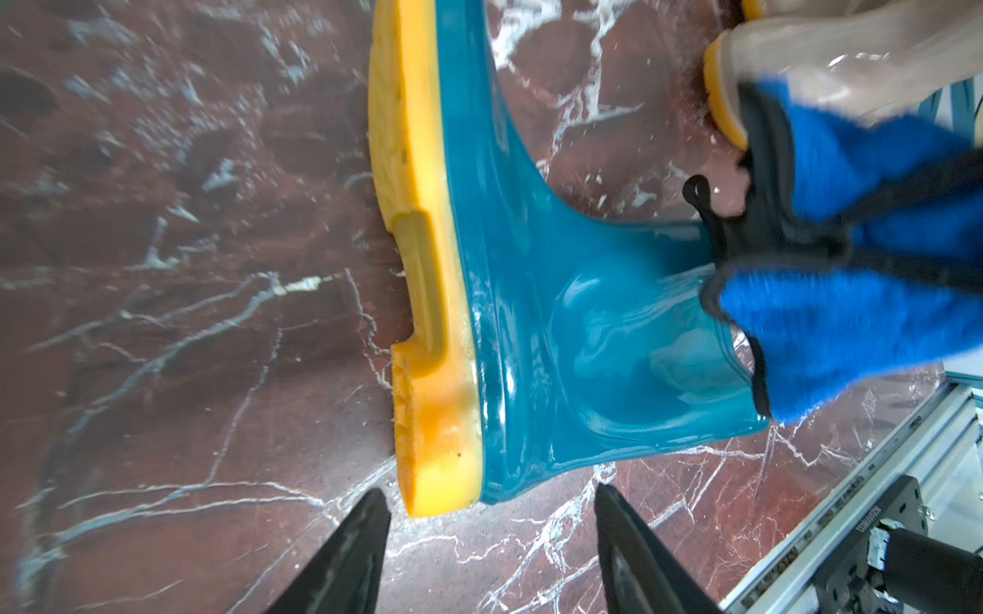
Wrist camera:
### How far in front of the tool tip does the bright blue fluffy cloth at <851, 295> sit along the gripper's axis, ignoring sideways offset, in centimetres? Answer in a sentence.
Along where the gripper points, the separation between its tips and the bright blue fluffy cloth at <851, 295> is 6.4 centimeters.

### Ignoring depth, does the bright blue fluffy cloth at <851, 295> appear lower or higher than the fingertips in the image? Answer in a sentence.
In the image, the bright blue fluffy cloth at <851, 295> appears higher than the fingertips.

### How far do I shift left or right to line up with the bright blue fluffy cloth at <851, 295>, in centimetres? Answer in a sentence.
With respect to the gripper tips, the lateral displacement of the bright blue fluffy cloth at <851, 295> is 14.7 centimeters to the right.

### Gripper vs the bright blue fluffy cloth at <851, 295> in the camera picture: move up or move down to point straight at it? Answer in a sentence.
In the wrist camera image, pointing straight at the bright blue fluffy cloth at <851, 295> requires the gripper to move up.

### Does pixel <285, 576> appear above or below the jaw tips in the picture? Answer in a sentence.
Pixel <285, 576> appears below the jaw tips in the picture.

